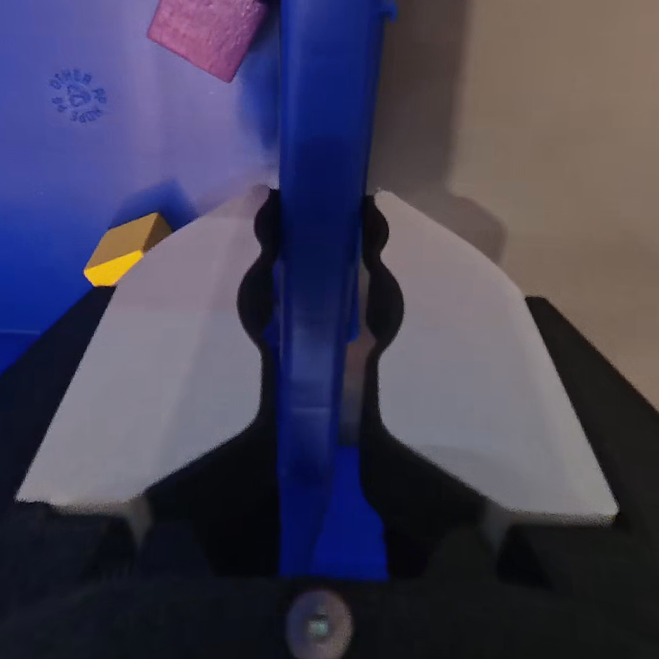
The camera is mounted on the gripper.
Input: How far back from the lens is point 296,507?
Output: 17 cm.
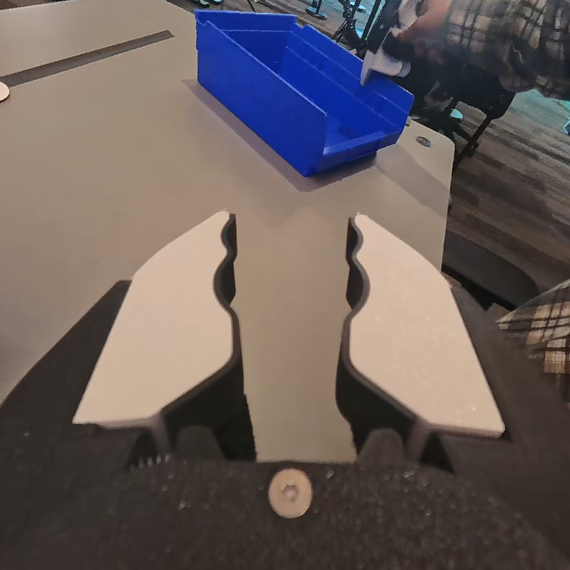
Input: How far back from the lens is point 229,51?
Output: 46 cm.
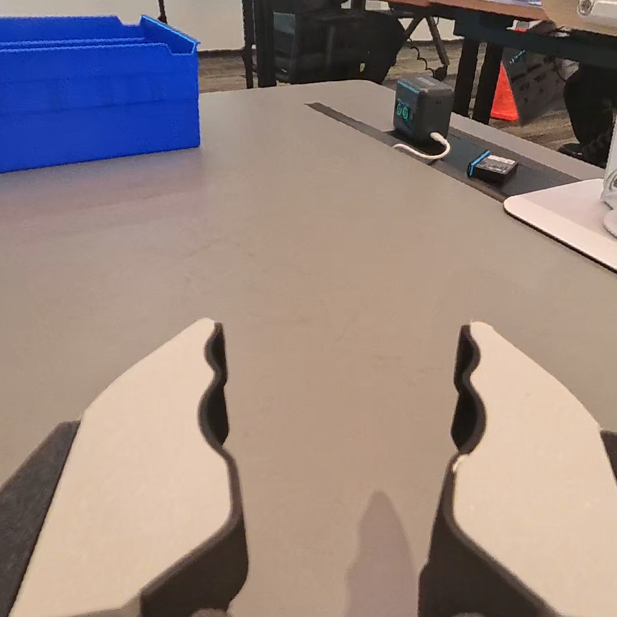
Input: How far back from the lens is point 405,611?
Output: 17 cm.
